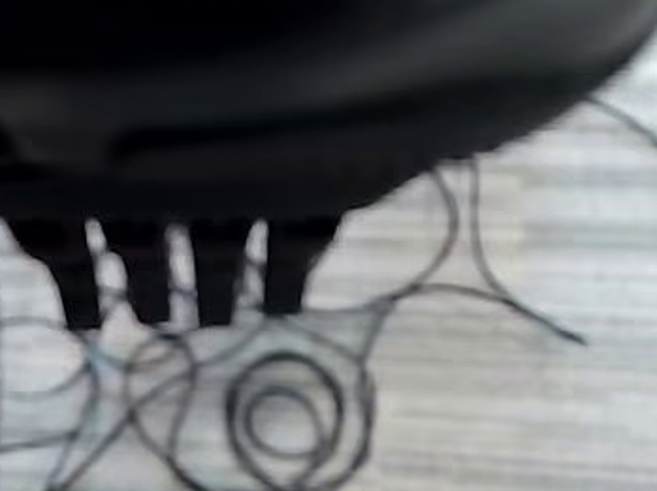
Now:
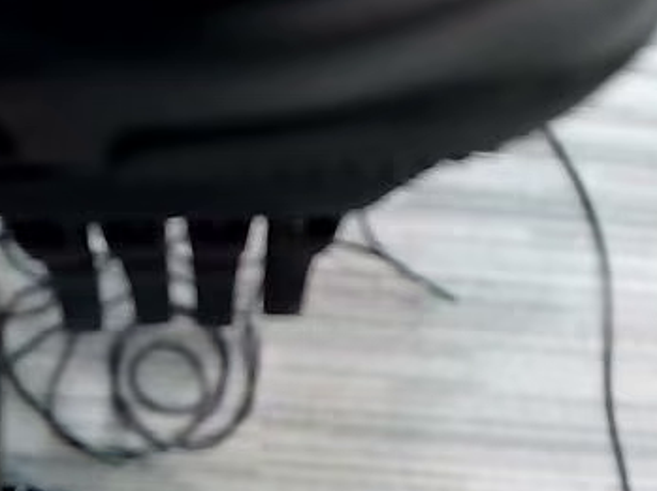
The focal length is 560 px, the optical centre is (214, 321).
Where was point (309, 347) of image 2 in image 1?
[428, 392]
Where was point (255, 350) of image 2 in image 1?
[370, 396]
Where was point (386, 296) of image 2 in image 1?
[507, 337]
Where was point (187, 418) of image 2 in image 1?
[303, 464]
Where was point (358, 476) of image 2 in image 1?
out of view
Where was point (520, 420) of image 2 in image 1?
out of view
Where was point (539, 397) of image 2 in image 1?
out of view
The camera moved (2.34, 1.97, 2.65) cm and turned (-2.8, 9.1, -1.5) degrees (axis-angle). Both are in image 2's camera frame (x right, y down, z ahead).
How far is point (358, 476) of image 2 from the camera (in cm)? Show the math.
Match in image 1: out of view, so can't triangulate
Depth ≈ 51.9 cm
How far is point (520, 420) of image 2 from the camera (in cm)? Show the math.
Match in image 1: out of view, so can't triangulate
Depth ≈ 53.5 cm
